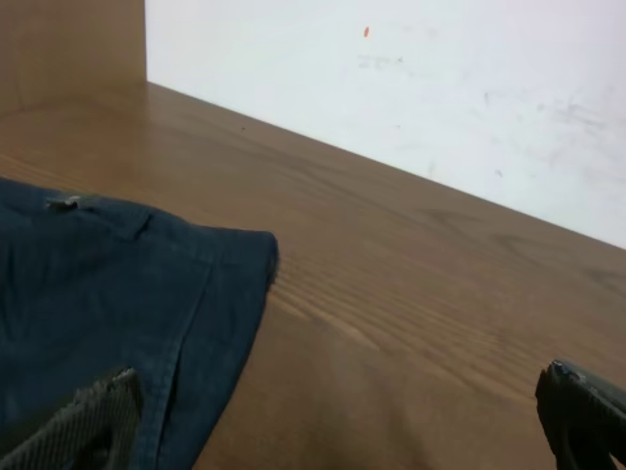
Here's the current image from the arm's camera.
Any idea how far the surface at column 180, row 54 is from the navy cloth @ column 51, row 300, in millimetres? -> 522 mm.
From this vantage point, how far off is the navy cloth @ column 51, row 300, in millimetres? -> 293 mm.
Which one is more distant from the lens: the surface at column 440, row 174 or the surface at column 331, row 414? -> The surface at column 440, row 174.
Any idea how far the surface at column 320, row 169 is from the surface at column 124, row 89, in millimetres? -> 355 mm.
